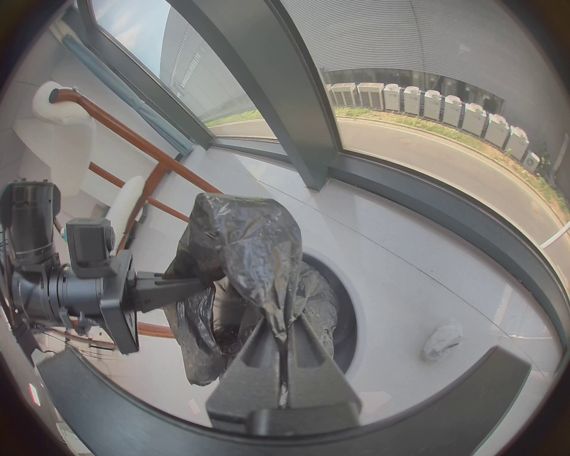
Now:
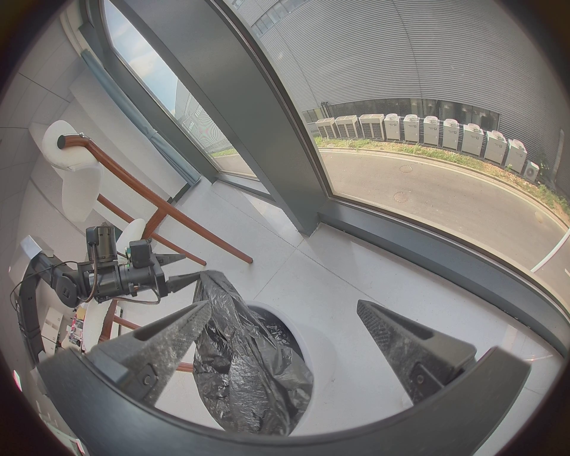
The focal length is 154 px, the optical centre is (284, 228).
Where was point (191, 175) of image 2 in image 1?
[184, 144]
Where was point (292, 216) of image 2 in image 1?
[303, 169]
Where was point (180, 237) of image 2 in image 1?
[177, 208]
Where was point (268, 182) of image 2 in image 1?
[282, 133]
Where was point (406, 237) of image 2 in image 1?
[418, 190]
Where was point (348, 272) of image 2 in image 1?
[362, 225]
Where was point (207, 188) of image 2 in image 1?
[201, 155]
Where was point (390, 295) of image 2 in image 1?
[404, 246]
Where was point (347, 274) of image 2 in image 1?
[361, 226]
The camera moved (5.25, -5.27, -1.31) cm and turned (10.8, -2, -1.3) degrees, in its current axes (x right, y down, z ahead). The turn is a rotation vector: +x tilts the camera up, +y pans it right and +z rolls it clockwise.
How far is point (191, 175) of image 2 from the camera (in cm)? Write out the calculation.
Same point in image 1: (184, 144)
Lens distortion: too large to triangulate
Estimated depth ~ 198.5 cm
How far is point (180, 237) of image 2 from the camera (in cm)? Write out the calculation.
Same point in image 1: (177, 208)
Lens distortion: too large to triangulate
Estimated depth ~ 121.3 cm
